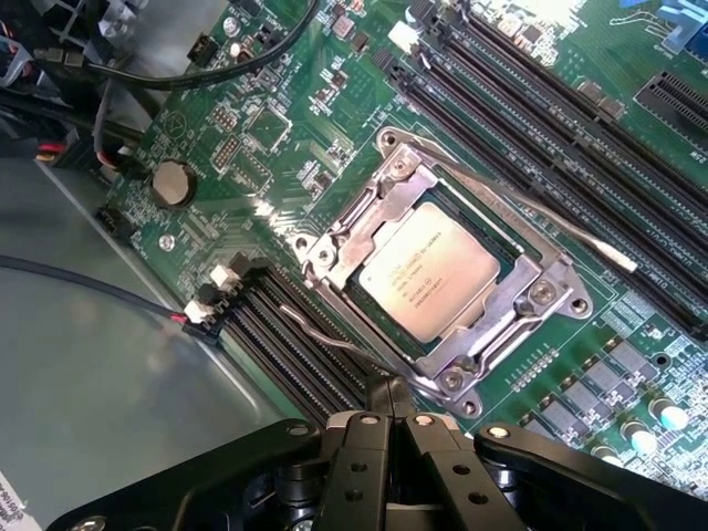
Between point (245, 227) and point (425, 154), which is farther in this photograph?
point (245, 227)

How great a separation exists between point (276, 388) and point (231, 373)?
0.83 inches

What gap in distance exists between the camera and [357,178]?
176 mm

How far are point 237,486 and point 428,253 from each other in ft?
0.339

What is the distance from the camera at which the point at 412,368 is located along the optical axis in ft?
0.560

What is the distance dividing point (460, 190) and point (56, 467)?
0.153 meters

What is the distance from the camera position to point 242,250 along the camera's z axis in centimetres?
19.5

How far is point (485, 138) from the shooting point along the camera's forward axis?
159 mm

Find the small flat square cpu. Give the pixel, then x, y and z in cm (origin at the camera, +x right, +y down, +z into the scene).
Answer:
(429,270), at (2.8, 0.0, 16.2)

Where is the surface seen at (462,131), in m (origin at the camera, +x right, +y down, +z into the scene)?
(0.041, -0.052, 0.161)

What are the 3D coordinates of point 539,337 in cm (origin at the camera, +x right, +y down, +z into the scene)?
(6.8, 2.5, 15.9)

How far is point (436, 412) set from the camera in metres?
0.172

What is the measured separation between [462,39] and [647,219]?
0.090 meters

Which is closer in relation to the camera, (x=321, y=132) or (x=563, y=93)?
(x=563, y=93)

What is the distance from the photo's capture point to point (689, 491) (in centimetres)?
14.8

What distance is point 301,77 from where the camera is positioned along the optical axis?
0.593 ft

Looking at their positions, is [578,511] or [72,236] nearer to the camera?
[578,511]

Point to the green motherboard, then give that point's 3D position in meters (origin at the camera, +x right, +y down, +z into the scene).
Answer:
(276,143), at (-0.033, -0.055, 0.186)

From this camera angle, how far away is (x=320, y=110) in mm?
179
